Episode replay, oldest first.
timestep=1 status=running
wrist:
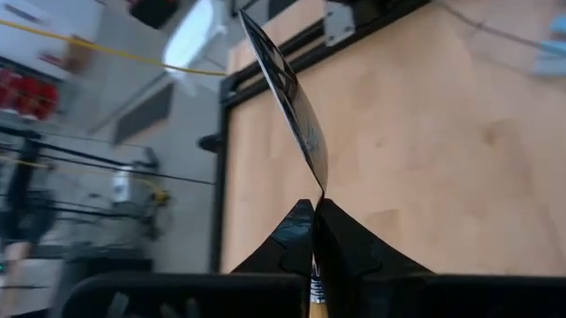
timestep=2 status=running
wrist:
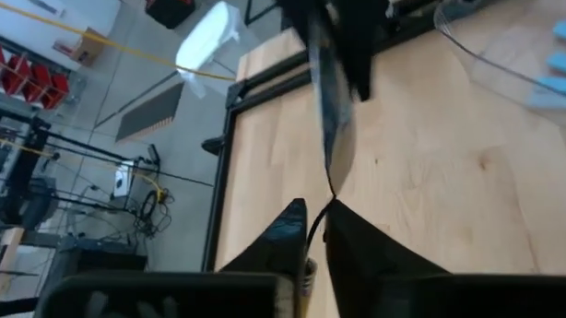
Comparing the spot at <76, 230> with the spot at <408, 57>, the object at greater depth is the spot at <76, 230>.
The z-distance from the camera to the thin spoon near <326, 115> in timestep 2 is 9 centimeters.
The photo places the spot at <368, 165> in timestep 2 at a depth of 44 centimeters.
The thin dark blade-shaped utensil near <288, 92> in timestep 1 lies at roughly 10 centimeters from the camera.
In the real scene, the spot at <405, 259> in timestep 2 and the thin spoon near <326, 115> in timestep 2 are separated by 5 centimeters, point to point.
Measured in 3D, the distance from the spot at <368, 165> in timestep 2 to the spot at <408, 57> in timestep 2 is 18 centimeters.
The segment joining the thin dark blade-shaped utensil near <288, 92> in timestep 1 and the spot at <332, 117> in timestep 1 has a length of 40 centimeters.
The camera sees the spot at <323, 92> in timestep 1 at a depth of 52 centimeters.
